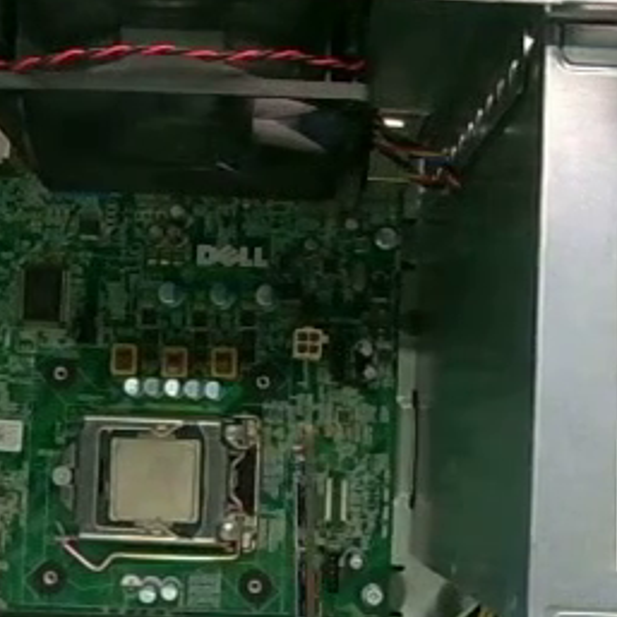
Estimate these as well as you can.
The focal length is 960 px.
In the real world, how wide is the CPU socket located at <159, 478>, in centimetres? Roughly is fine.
5 cm

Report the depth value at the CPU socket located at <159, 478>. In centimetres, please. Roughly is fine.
34 cm

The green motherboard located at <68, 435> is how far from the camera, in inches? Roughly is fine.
14 in

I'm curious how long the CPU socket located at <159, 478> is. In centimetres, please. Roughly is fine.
7 cm

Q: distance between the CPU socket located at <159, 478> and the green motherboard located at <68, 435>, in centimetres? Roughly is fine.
4 cm

